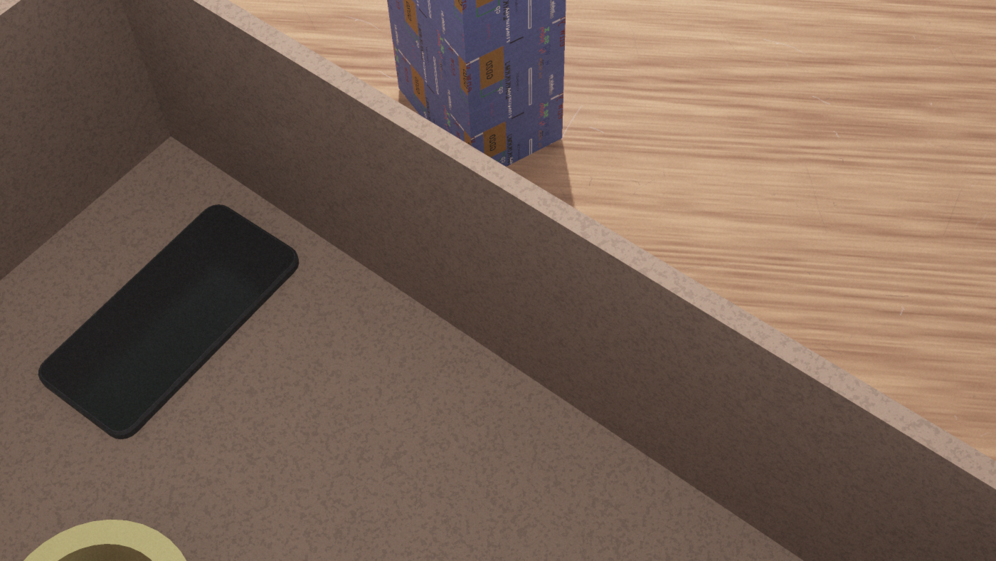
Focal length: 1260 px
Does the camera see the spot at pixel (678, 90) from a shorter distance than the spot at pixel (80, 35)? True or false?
False
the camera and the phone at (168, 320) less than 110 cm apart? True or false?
True
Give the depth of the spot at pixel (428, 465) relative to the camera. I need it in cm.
70.8
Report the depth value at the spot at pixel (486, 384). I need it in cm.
73.5
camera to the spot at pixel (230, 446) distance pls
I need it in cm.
71.7
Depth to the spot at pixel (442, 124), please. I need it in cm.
81.9
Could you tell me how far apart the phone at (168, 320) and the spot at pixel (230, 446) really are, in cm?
9.1
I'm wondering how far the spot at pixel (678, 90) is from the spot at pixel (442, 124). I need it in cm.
16.7
